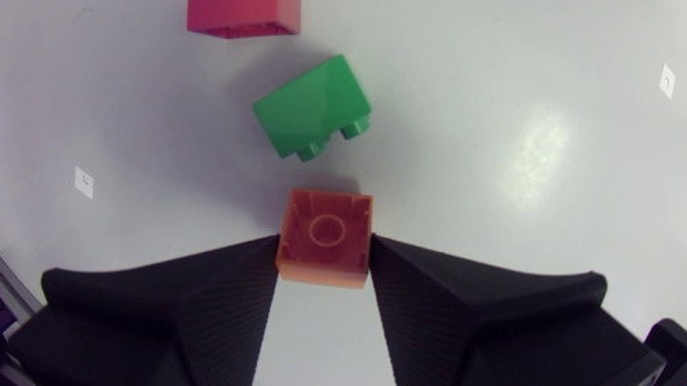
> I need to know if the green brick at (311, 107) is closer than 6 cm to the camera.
no
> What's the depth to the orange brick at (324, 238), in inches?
5.4 in
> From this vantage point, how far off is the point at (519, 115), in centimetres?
11.2 cm
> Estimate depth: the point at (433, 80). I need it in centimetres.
11.1 cm
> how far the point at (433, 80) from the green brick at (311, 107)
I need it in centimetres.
5.3 cm
